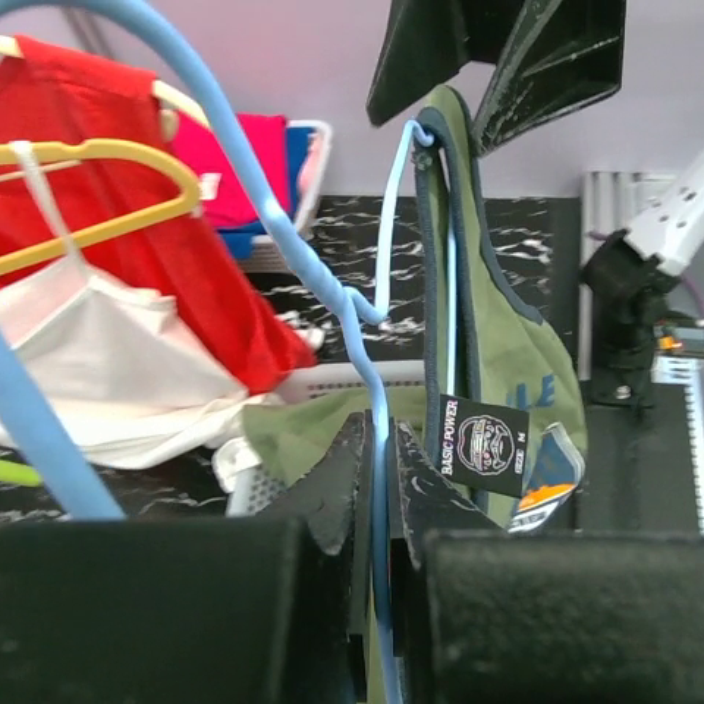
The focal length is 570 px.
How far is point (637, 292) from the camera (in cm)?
57.7
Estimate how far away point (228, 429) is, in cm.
57.5
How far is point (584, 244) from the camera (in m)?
0.794
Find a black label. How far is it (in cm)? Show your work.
Location: (483, 440)
Edges: (472, 487), (489, 405)
Span in the image = √((489 − 472)² + (487 − 405)²) = 84 px
True span ≈ 3.7 cm
Depth = focal length × true span / span in the image = 570 × 3.7 / 84 = 25.1 cm
